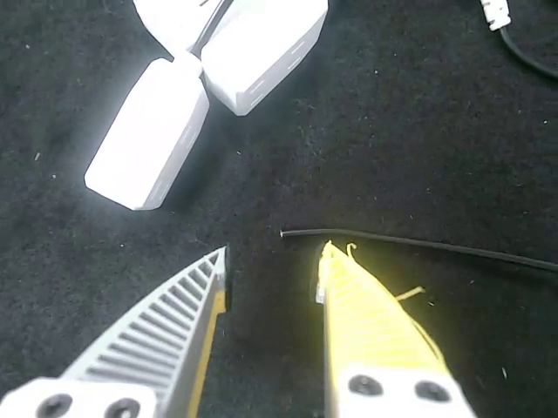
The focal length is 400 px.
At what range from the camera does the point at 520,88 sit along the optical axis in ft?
0.552

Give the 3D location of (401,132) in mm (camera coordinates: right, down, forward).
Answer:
(55, -29, 165)

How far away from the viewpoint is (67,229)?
0.156 m

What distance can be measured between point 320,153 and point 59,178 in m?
0.105

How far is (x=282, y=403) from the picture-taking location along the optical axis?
0.148 m

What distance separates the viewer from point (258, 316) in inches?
5.99

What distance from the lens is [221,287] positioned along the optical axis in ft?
0.394

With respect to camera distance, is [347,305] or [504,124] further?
[504,124]

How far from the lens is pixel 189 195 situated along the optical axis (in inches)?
6.26

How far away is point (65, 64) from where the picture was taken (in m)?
0.168

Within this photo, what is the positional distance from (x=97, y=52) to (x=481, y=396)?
0.206 meters

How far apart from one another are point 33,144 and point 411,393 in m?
0.161

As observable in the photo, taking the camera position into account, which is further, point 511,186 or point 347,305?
point 511,186

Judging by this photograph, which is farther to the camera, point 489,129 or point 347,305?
point 489,129

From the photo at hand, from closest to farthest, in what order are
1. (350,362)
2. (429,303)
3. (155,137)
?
1. (350,362)
2. (155,137)
3. (429,303)

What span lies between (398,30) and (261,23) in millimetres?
66

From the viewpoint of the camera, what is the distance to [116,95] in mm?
165

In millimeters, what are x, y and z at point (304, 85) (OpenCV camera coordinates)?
(15, -49, 168)

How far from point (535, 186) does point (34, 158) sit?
203mm

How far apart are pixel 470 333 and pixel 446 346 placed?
0.010m

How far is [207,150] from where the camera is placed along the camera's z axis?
0.162m

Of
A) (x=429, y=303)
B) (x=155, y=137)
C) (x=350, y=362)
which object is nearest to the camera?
(x=350, y=362)

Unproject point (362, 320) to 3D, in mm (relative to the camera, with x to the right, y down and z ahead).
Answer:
(23, 29, 98)
